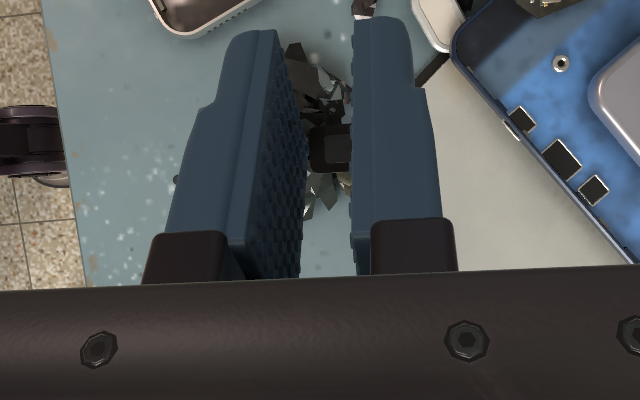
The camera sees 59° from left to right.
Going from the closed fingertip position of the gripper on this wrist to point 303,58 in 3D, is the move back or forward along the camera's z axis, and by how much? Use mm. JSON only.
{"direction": "forward", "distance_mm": 64}

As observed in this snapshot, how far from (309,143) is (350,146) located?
1.0 cm

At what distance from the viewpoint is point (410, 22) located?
0.631 feet

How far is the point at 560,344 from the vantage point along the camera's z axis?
0.198ft

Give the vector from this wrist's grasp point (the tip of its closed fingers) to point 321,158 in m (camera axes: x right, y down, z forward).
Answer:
(-0.002, 0.014, 0.014)

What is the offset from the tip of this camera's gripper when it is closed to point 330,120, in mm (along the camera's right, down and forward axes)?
(1, 4, 14)

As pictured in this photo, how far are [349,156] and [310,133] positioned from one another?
11 mm

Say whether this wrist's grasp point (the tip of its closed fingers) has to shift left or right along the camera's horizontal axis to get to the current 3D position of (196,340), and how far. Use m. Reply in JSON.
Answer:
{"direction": "left", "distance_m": 0.016}

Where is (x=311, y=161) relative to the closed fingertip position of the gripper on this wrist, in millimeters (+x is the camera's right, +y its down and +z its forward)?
(-4, 15, 14)

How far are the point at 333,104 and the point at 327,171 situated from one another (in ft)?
0.055

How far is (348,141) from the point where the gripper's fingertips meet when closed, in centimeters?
1.7

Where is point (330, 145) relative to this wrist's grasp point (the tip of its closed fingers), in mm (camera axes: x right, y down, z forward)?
(1, 11, 13)

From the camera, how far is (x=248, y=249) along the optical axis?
86 millimetres

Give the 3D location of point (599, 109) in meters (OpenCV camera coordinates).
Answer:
(0.087, -0.028, 0.176)

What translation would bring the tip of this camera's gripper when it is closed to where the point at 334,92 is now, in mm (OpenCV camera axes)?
(3, -12, 62)

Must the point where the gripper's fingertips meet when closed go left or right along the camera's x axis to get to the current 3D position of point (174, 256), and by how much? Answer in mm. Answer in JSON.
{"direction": "left", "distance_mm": 23}

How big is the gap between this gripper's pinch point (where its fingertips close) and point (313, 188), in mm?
71

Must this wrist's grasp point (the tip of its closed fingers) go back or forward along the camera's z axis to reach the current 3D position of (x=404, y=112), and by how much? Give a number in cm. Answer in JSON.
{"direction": "back", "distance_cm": 3.5}

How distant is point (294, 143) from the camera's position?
125 millimetres

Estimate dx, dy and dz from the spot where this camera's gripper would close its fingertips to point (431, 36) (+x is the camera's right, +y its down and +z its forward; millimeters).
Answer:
(34, -29, 55)
